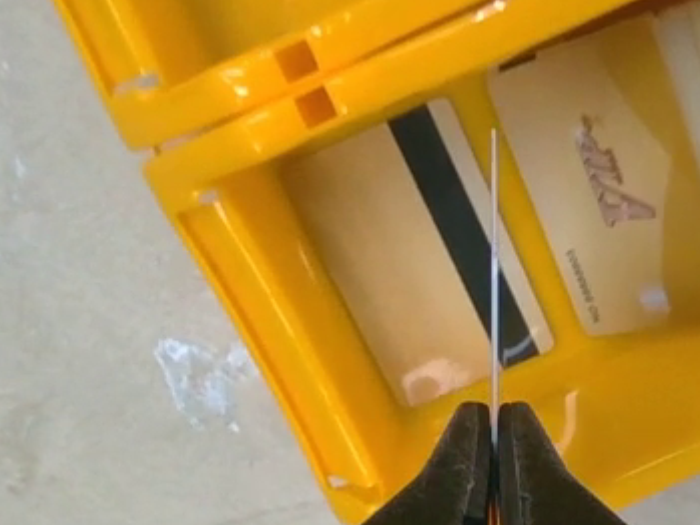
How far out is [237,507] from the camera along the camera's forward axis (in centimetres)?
29.9

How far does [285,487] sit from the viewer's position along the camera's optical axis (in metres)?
0.295

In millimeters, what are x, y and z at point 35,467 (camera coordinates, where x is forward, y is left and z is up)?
(302, 101, -68)

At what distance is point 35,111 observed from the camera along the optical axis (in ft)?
0.890

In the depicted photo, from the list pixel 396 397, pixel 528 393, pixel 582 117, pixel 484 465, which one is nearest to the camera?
pixel 484 465

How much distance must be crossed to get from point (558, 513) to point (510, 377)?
183 millimetres

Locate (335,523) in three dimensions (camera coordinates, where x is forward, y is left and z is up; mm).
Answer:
(296, 4, -89)

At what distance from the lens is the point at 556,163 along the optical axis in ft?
0.809

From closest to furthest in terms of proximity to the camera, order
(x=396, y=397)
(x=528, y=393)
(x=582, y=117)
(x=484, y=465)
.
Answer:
(x=484, y=465), (x=582, y=117), (x=528, y=393), (x=396, y=397)

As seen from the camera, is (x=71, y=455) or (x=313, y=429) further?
(x=71, y=455)

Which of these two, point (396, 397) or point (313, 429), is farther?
point (396, 397)

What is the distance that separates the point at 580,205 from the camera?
0.812 feet

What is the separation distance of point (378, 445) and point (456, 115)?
0.322 ft

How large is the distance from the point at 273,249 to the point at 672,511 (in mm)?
167

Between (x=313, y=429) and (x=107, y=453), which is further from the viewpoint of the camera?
(x=107, y=453)

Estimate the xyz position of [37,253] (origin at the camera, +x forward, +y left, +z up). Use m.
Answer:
(0.282, 0.092, 0.002)

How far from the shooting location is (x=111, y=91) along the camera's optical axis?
23.1cm

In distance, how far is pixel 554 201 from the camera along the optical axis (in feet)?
0.828

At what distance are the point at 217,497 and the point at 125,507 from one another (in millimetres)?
31

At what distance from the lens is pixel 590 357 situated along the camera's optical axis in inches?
10.23

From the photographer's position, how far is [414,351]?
277 mm

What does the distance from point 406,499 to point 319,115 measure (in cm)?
10.4
